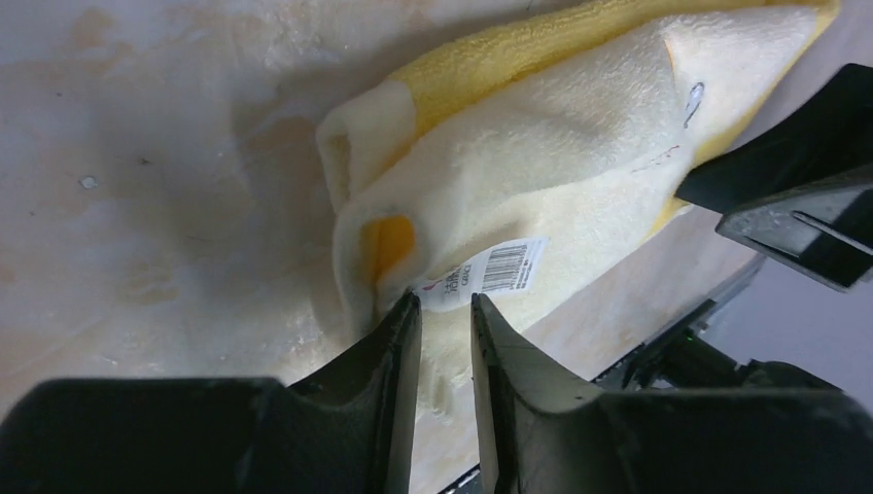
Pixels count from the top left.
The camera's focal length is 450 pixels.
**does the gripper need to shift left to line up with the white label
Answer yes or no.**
No

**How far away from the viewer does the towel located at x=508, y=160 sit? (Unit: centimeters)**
I'd say 11.5 cm.

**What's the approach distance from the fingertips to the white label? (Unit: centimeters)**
The white label: 1.1 cm.

